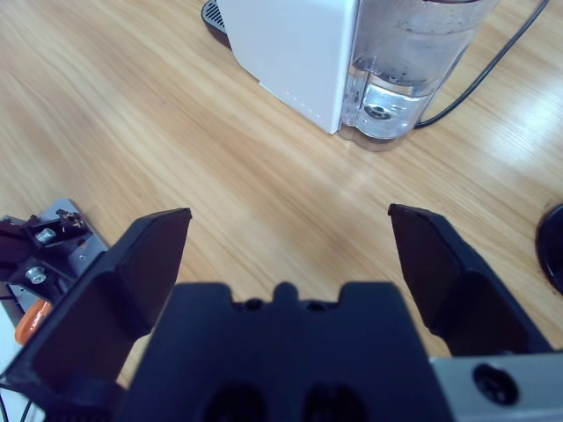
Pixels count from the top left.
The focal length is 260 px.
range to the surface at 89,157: 13.1 inches
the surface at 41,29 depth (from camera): 16.4 inches
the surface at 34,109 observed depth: 14.4 inches
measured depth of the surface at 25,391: 1.9 inches
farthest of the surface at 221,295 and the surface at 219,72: The surface at 219,72
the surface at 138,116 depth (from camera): 13.5 inches
